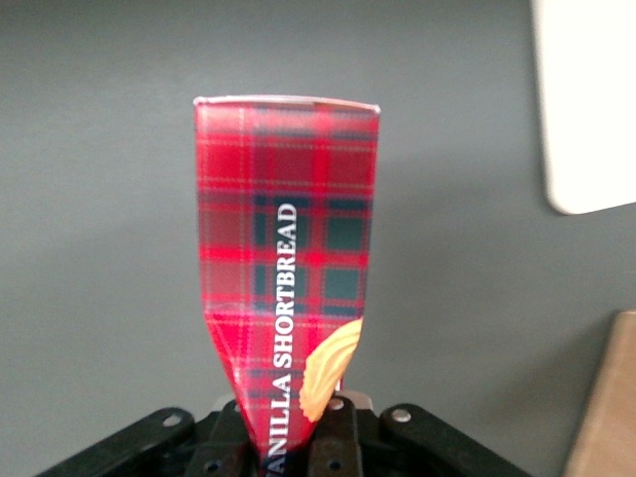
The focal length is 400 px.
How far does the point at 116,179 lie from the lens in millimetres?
433

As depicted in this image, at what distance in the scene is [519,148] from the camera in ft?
1.45

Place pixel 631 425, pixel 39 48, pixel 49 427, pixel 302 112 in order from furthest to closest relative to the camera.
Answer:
pixel 49 427 → pixel 631 425 → pixel 39 48 → pixel 302 112

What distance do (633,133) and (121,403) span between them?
68.0 centimetres

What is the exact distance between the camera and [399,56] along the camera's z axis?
0.41 m

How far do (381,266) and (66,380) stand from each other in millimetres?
404

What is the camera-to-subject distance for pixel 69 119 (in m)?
0.42

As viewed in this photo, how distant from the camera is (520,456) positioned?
530mm

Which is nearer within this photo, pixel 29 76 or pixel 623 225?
pixel 29 76

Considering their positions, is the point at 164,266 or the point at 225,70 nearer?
the point at 225,70

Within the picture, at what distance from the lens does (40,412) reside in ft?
1.61

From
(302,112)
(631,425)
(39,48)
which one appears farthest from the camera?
(631,425)

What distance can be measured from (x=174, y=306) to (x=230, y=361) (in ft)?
1.35

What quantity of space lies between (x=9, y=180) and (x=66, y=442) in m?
0.33

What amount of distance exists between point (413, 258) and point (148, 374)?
1.144 feet

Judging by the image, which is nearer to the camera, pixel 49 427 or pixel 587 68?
pixel 587 68

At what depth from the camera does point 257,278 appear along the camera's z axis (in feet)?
0.27

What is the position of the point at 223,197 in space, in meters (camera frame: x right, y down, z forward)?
(-0.019, -0.008, 0.080)

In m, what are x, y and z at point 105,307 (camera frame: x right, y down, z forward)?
(-0.247, 0.081, 0.465)

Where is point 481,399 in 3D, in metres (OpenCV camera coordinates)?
(0.211, 0.209, 0.510)

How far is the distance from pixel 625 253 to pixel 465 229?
7.95 inches

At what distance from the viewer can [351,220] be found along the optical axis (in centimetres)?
8.2

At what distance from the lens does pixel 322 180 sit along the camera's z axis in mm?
80
